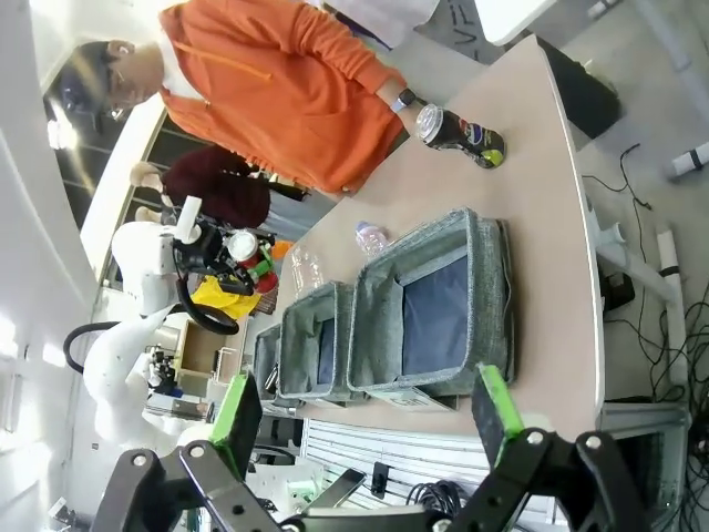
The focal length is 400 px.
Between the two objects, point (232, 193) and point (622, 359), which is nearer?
point (622, 359)

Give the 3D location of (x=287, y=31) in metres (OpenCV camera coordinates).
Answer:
(-0.142, -0.501, 0.722)

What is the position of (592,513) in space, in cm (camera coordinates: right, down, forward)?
(6.1, 6.2, 7.8)

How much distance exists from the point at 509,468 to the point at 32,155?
3.31 meters

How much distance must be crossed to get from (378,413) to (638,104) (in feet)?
4.60

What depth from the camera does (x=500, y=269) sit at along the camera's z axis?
458mm

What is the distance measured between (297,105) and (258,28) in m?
0.20

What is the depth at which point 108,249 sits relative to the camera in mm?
5353

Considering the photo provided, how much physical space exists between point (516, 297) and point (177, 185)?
7.095 ft

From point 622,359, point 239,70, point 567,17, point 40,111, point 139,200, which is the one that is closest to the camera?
point 239,70

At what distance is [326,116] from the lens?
0.85 metres

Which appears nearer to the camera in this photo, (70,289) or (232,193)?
(232,193)

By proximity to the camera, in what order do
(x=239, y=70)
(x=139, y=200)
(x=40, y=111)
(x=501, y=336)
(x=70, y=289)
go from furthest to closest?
(x=139, y=200)
(x=70, y=289)
(x=40, y=111)
(x=239, y=70)
(x=501, y=336)

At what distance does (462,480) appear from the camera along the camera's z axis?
24.79 inches

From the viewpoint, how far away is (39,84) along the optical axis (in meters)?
1.90

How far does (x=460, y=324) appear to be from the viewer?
54.6 cm

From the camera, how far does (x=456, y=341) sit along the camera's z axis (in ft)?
1.77

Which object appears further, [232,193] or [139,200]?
[139,200]

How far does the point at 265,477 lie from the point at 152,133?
6.77 meters

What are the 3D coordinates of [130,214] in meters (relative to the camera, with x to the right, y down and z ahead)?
(-3.582, -0.931, 5.648)

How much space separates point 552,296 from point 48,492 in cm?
535.6

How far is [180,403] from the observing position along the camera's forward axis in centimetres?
563.9

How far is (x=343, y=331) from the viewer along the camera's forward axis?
2.341 feet
